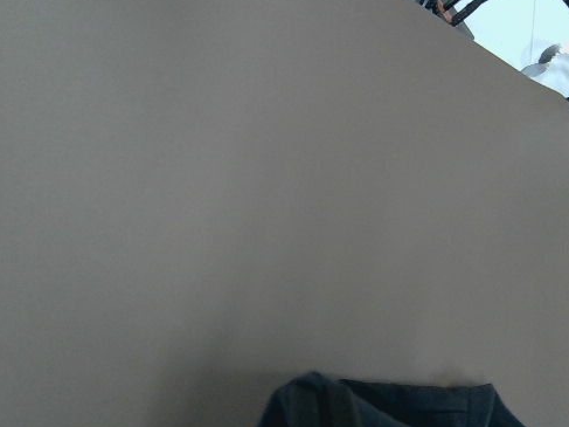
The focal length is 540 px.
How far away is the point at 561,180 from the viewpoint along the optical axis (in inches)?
18.16

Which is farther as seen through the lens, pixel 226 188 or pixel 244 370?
pixel 226 188

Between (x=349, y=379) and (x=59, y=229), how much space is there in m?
0.18

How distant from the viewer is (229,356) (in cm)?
28.4

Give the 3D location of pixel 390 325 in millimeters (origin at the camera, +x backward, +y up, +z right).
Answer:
(-337, -70, 66)

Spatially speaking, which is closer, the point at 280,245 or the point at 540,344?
the point at 280,245

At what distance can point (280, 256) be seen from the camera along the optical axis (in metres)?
0.32

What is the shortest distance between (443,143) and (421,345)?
15.6 cm

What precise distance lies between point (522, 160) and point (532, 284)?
0.10m

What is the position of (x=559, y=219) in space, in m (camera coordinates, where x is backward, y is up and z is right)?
(-0.445, -0.005, 0.223)

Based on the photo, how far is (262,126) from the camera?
0.34 m

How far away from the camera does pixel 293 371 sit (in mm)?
298

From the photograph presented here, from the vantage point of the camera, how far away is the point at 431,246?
0.37 m

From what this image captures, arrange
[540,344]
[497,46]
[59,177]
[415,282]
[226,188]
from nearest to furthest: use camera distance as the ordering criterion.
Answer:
[59,177] → [226,188] → [415,282] → [540,344] → [497,46]

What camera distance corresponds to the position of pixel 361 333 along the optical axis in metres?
0.33

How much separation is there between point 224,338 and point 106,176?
0.349ft

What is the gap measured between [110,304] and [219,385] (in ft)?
0.22

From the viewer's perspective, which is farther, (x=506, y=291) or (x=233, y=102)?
(x=506, y=291)

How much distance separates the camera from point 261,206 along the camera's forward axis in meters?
0.32

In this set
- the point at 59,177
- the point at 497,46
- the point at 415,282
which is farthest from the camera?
the point at 497,46

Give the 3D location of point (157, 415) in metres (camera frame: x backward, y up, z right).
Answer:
(-0.259, -0.097, -0.061)

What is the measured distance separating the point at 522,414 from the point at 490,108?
0.24 metres

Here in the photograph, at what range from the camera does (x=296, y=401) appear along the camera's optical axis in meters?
0.14
